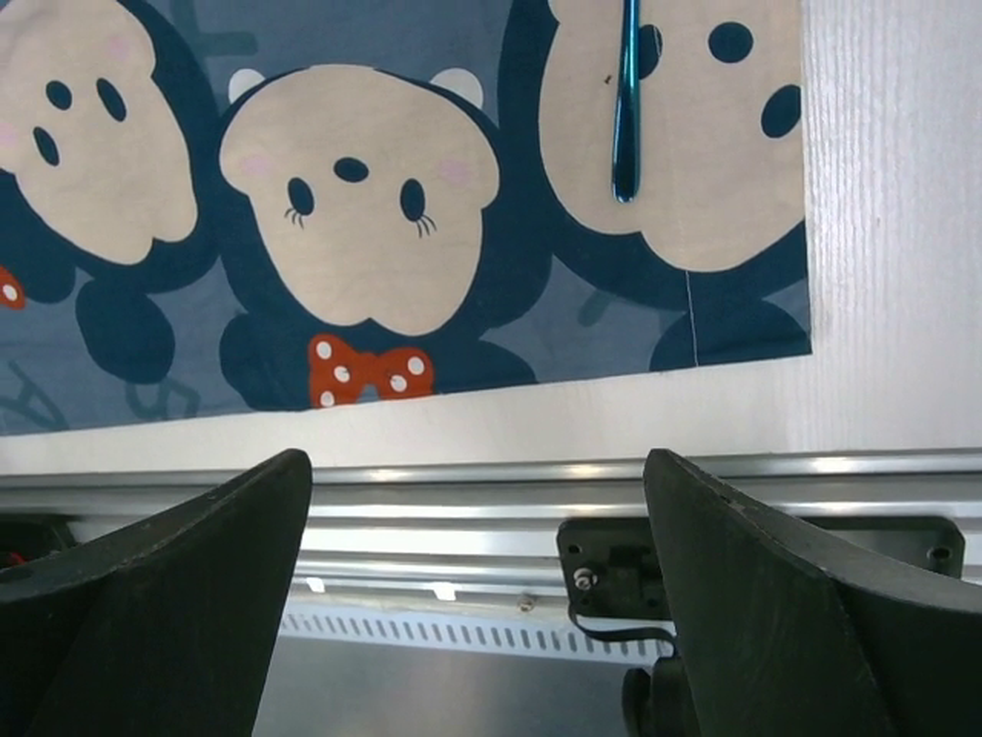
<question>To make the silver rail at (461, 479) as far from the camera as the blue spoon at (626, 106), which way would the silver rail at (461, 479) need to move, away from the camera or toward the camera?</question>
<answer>toward the camera</answer>
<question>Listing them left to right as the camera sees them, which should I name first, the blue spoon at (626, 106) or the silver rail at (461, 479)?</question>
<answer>the silver rail</answer>
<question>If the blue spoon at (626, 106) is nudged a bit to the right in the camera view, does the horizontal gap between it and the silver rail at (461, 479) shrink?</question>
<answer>no</answer>
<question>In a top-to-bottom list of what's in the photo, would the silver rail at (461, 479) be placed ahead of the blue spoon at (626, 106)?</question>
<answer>no</answer>
